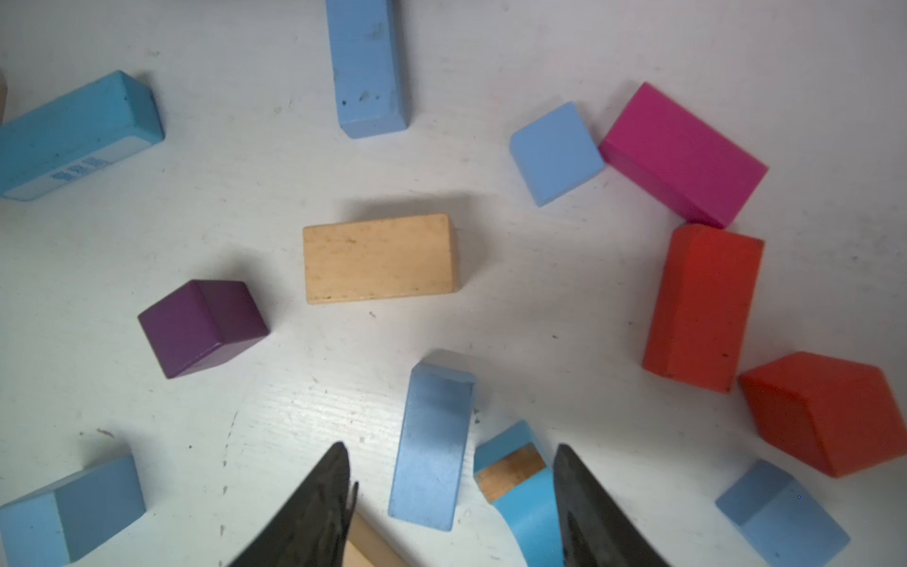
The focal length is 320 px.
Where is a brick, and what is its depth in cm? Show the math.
Pixel: (659, 144)
Edge pixels: (619, 117), (743, 205)
Span in the image = √((743 - 619)² + (205 - 117)²) = 152 px
Actual span ≈ 6.0 cm
Depth = focal length · actual span / span in the image = 320 · 6.0 / 152 = 12.6 cm
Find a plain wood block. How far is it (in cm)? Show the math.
Pixel: (385, 258)
Edge pixels: (305, 264), (455, 252)
Span in the image = √((455 - 305)² + (264 - 252)²) = 150 px
Actual span ≈ 6.0 cm
Depth = focal length · actual span / span in the image = 320 · 6.0 / 150 = 12.8 cm
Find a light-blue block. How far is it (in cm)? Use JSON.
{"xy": [99, 124], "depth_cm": 15.2}
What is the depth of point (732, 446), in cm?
14.2
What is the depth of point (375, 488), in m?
0.154
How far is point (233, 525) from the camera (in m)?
0.159
